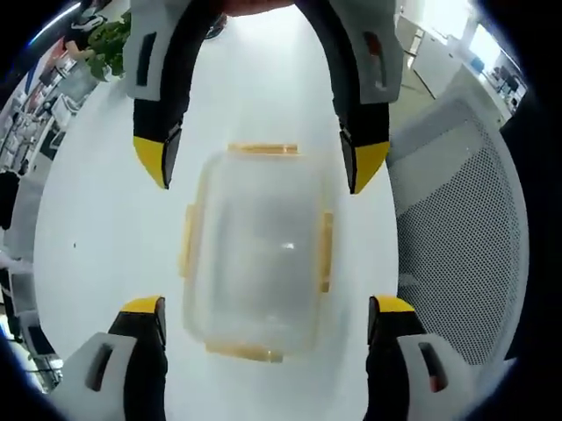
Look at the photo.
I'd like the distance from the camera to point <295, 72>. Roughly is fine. 0.29 meters
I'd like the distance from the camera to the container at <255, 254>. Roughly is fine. 0.20 meters
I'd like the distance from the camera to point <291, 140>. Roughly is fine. 0.24 meters
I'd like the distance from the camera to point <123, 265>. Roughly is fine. 0.21 meters
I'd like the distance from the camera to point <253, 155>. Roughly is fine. 0.24 meters
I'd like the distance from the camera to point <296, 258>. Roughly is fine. 0.20 meters
